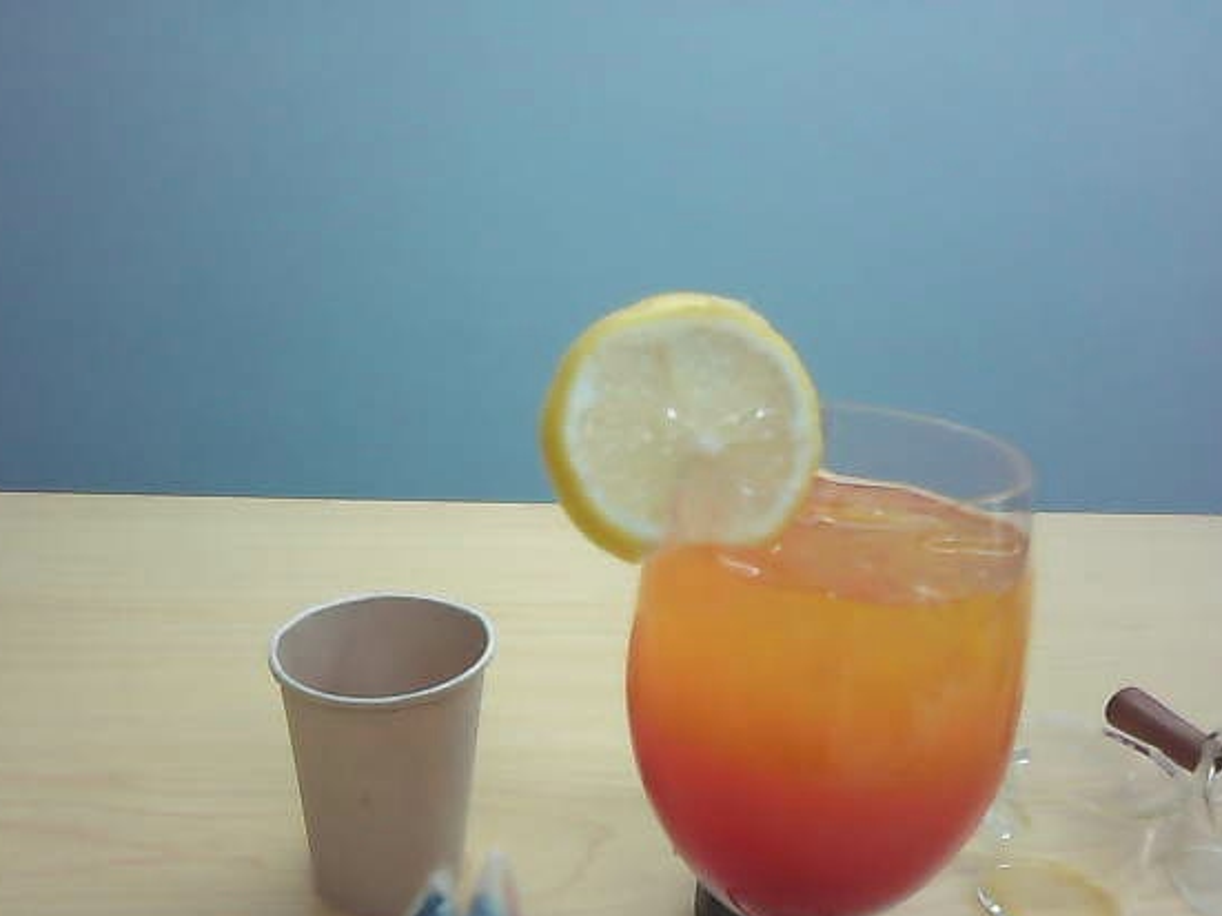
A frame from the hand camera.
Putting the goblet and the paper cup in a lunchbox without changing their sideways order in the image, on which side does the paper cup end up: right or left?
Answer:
Left
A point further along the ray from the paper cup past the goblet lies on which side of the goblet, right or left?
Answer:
Right
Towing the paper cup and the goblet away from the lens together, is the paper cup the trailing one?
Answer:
No
